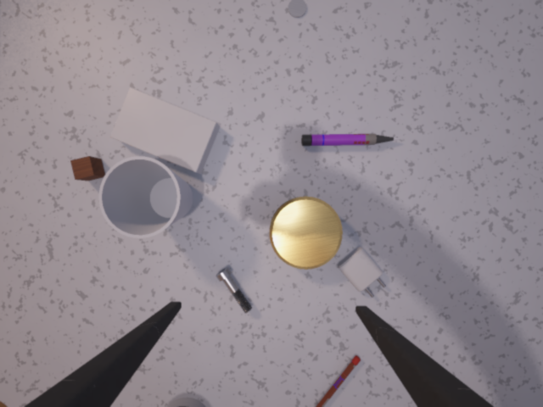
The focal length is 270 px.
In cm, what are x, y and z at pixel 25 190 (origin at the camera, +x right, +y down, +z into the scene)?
(-31.7, -1.7, 35.4)

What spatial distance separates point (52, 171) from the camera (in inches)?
13.89

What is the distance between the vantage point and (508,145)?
0.34 metres

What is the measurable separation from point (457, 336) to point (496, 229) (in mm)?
144

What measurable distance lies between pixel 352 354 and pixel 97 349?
0.33m

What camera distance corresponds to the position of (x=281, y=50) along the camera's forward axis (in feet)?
1.14

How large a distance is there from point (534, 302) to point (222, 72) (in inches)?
19.27

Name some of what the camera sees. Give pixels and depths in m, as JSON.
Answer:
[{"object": "block", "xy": [87, 168], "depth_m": 0.328}, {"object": "plug", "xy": [361, 270], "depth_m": 0.331}, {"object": "bolt", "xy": [233, 289], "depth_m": 0.335}, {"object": "pencil", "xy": [339, 381], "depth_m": 0.341}, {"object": "cup", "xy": [142, 197], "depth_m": 0.333}, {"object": "can", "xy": [305, 232], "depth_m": 0.313}]

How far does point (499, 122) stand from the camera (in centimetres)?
34.3

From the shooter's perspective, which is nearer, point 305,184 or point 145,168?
point 145,168

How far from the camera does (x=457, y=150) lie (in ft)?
1.13

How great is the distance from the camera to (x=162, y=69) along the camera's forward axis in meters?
0.35

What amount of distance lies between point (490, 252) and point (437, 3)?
0.32 meters

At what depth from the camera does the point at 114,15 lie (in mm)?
350

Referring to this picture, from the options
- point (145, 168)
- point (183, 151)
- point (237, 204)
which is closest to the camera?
point (145, 168)

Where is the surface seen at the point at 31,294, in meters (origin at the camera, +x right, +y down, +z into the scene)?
(-0.311, 0.118, 0.355)

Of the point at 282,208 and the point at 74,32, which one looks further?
the point at 74,32

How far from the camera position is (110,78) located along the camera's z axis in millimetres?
350
